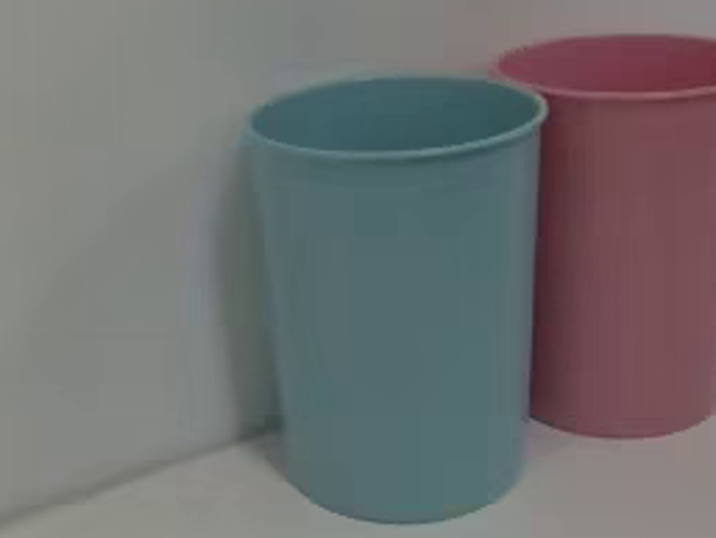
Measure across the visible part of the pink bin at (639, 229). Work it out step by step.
Physical size ≈ 27.1 cm
Opposite edges: (631, 34), (631, 439)
Size in the image = 439 - 34 = 405 px
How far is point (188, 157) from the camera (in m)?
0.64
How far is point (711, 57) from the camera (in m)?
0.70
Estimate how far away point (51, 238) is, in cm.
61.7
